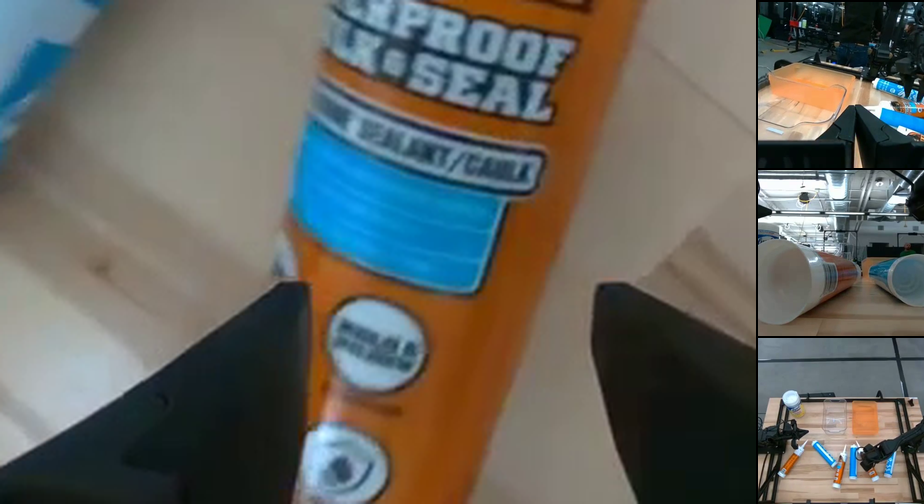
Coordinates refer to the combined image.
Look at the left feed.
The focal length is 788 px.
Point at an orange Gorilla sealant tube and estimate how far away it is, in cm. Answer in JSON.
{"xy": [435, 149], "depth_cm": 11.4}
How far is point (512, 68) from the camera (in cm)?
10.9
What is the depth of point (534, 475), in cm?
18.5
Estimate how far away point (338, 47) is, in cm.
12.0
